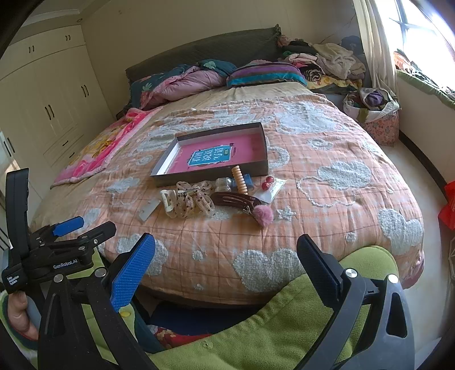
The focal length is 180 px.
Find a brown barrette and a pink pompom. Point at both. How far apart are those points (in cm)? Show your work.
Brown barrette: at (236, 199), depth ≈ 34.7 cm
Pink pompom: at (263, 216), depth ≈ 29.0 cm
Difference across the image ≈ 5.0 cm
Depth difference = 34.7 − 29.0 = 5.7 cm
Distance = √(difference across the image² + depth difference²) = √(5.0² + 5.7²) = 7.6 cm
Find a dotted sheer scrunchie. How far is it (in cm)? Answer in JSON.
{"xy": [193, 199], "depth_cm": 35.3}
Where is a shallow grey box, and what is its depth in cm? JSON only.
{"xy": [210, 173], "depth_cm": 40.3}
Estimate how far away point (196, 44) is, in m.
1.659
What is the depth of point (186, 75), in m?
1.325
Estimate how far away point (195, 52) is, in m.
1.704
